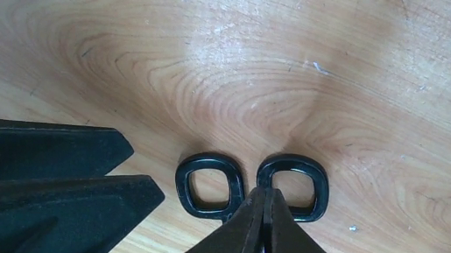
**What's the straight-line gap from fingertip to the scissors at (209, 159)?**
About 3.2cm.

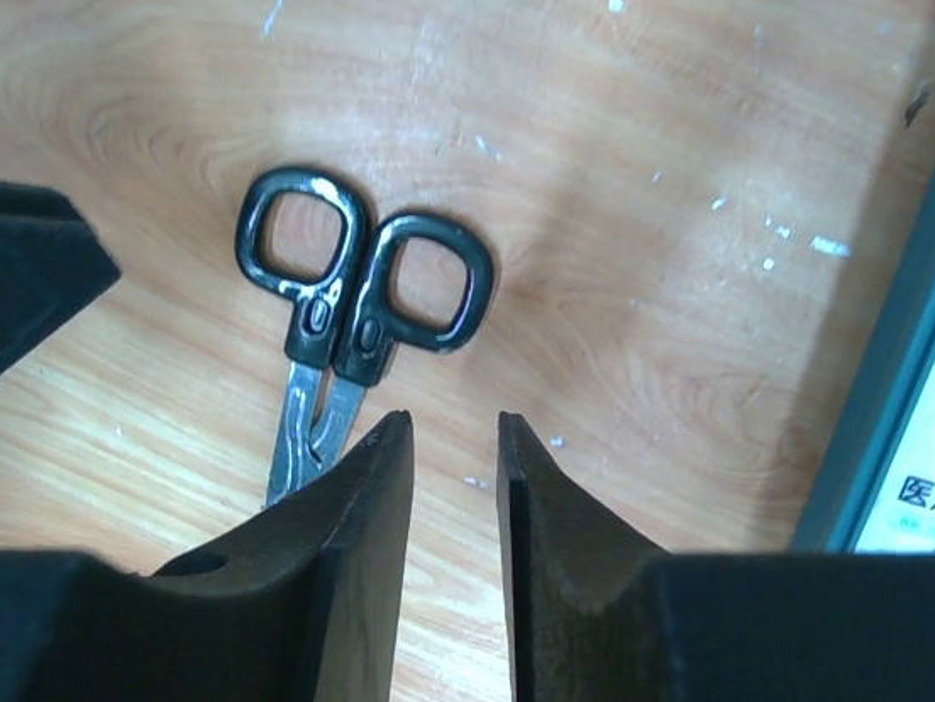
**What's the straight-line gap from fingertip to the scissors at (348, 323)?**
About 4.7cm.

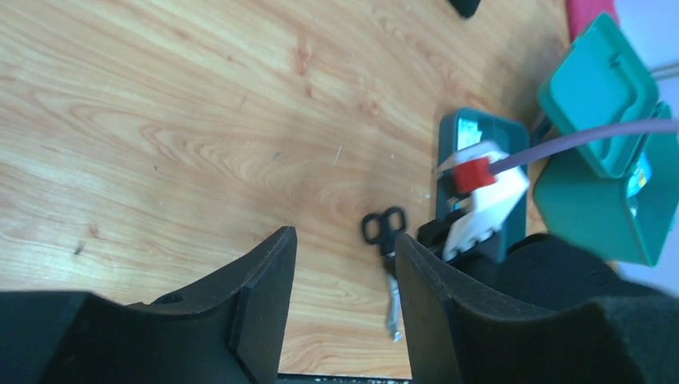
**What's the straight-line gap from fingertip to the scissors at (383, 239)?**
About 22.8cm.

